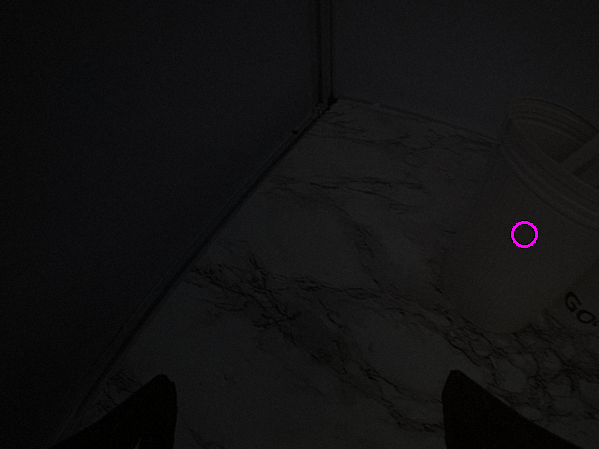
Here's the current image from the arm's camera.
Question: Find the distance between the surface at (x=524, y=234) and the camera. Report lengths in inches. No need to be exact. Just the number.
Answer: 6

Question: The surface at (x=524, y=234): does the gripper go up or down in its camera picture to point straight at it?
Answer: up

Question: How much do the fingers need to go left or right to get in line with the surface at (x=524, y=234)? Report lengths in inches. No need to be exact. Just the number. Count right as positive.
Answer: 5

